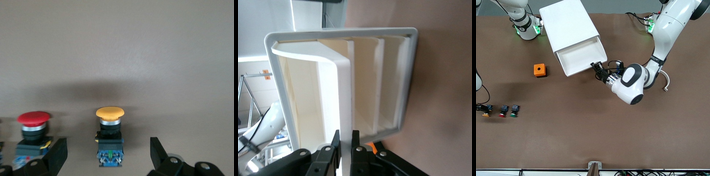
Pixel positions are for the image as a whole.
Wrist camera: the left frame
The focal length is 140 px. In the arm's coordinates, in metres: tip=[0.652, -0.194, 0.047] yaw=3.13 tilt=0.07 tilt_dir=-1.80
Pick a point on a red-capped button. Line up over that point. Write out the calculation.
Red-capped button: pixel (33, 128)
Where the gripper would land: (109, 131)
Error right in the image ~ -0.102 m
Error up in the image ~ 0.007 m
Image right, in the arm's axes = (cos(yaw), sin(yaw)) = (cos(3.13), sin(3.13)) = (-1.000, 0.012)
Image up, in the arm's axes = (-sin(yaw), cos(yaw)) = (-0.012, -1.000)
Move = error right * image right + error up * image up = -0.102 * (-1.000, 0.012) + 0.007 * (-0.012, -1.000) = (0.102, -0.008) m
Target = tip + move = (0.652, -0.194) + (0.102, -0.008) = (0.754, -0.202) m
Length of the move = sqrt(0.102**2 + (-0.008)**2) = 0.102 m
Lined up before moving (within 0.02 m)? 0.102 >= 0.02, so no
